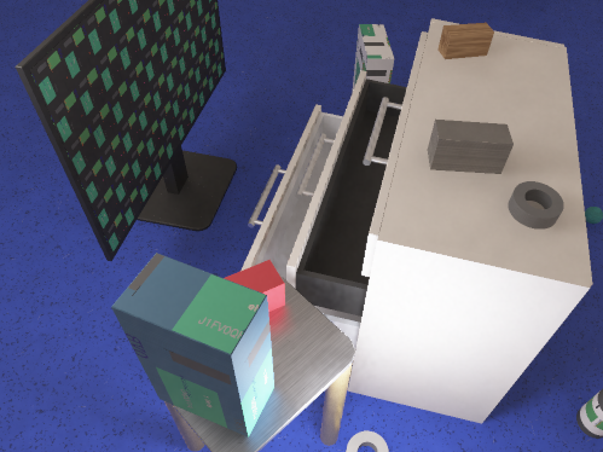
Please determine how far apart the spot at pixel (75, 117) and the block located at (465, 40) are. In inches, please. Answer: About 22.3 inches.
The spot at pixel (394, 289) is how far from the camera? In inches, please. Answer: About 23.5 inches.
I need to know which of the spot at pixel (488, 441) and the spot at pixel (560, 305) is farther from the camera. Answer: The spot at pixel (488, 441).
